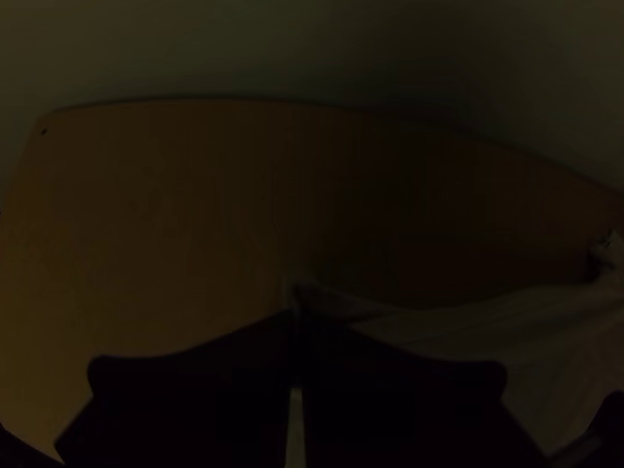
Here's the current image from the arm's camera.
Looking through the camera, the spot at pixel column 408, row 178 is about 0.255 m away.
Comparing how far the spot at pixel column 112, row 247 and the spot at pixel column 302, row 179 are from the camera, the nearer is the spot at pixel column 112, row 247.
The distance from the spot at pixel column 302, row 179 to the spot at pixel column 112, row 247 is 0.157 m.
